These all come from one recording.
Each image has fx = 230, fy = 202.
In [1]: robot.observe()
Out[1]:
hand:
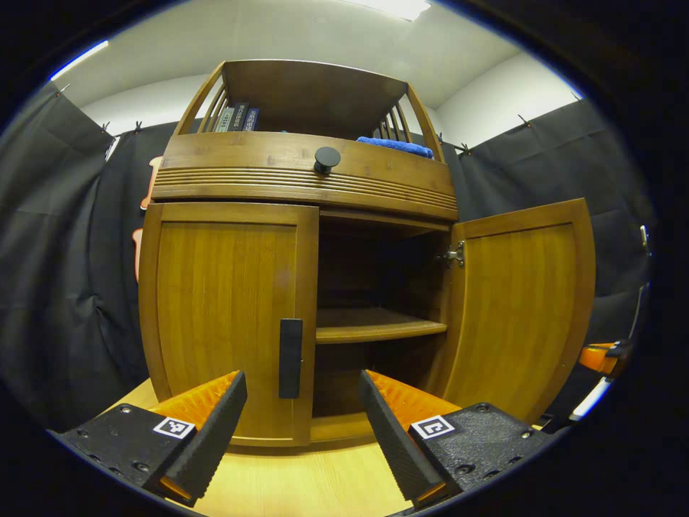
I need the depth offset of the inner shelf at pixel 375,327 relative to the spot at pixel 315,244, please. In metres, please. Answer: About 0.089 m.
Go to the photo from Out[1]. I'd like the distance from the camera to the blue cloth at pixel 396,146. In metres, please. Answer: Looks like 0.441 m.
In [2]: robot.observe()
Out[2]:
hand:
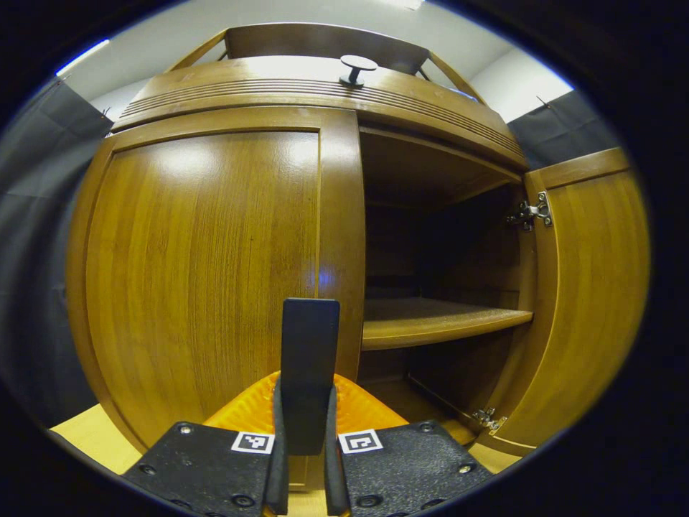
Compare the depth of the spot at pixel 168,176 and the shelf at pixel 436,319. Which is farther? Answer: the shelf at pixel 436,319
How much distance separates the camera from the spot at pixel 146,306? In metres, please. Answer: Its depth is about 0.122 m.
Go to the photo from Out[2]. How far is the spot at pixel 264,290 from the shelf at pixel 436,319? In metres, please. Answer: That's roughly 0.206 m.
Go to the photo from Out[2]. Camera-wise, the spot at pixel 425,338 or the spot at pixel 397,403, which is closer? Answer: The nearer one is the spot at pixel 425,338.
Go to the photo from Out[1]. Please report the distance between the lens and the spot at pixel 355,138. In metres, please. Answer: Looks like 0.813 m.
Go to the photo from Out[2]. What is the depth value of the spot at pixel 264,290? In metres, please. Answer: It's 0.148 m away.
